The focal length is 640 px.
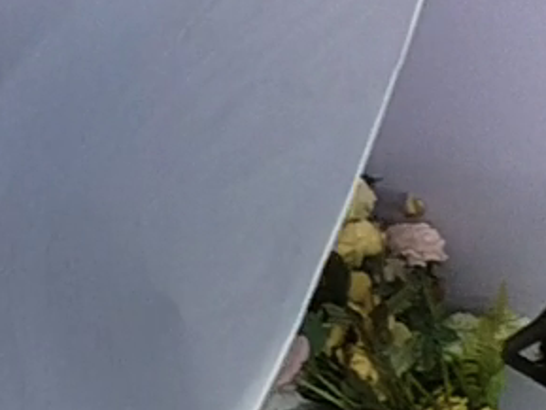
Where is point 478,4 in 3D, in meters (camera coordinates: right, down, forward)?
(0.269, -0.253, 0.775)

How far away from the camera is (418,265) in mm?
773

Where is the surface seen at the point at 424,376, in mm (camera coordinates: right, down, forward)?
(172, 192, 696)

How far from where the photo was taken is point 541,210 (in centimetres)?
74.7

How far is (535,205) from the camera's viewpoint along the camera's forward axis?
75.1 centimetres

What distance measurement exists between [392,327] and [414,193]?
0.811ft

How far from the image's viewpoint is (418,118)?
84.5 cm

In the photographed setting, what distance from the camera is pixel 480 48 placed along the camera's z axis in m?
0.781

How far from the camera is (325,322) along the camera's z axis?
63.1cm

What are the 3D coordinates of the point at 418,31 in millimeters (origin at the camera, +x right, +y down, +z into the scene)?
(198, -231, 831)

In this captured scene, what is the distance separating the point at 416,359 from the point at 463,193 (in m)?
0.236

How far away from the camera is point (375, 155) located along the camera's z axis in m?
0.892

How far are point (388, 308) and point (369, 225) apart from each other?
92 mm

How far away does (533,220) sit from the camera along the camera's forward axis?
75.4 cm

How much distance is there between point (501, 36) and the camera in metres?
0.761
